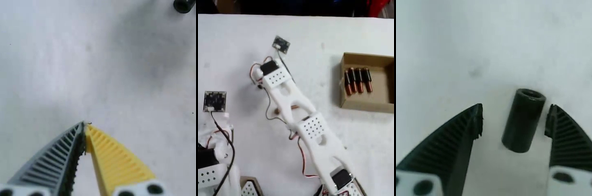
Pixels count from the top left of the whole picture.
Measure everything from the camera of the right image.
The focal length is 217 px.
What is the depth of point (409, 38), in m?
0.184
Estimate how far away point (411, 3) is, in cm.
17.6
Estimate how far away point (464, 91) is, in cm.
16.6
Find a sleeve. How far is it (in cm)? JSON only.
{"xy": [523, 119], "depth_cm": 13.6}
